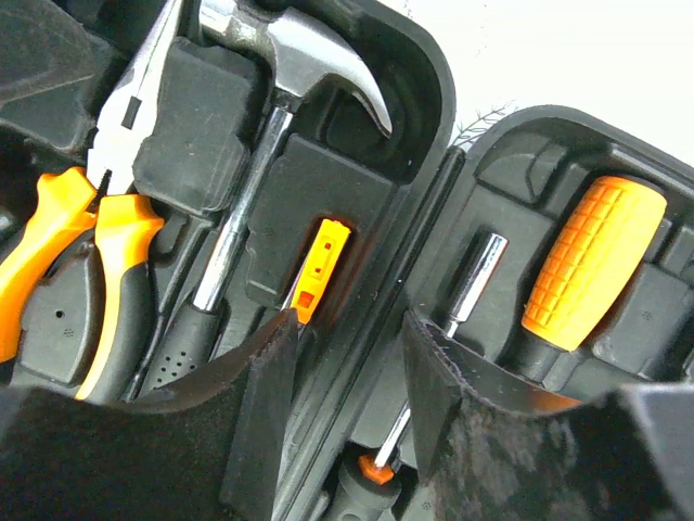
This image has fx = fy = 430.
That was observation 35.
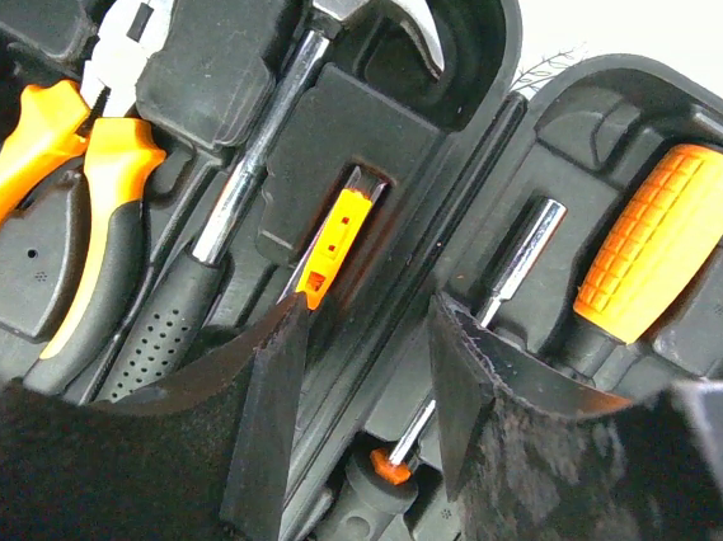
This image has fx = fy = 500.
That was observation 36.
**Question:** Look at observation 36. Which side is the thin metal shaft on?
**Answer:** right

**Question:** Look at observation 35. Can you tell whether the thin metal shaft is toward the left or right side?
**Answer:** left

